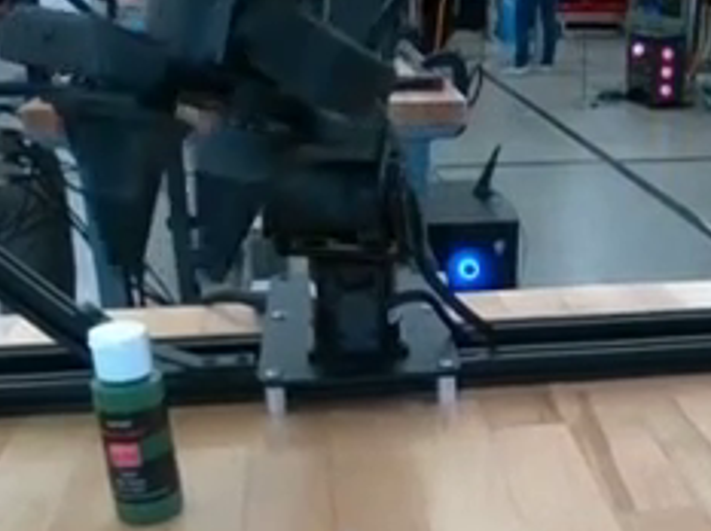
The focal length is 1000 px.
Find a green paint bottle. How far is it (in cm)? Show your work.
Position in the image: (126, 392)
Endpoints: (115, 320), (151, 522)
Size in pixels = √((151 − 115)² + (522 − 320)²) = 205 px
True size ≈ 10.2 cm
Distance = focal length × true size / size in pixels = 1000 × 10.2 / 205 = 49.8 cm
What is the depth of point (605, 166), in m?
4.965
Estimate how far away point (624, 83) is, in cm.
622.6
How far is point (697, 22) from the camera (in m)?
5.682
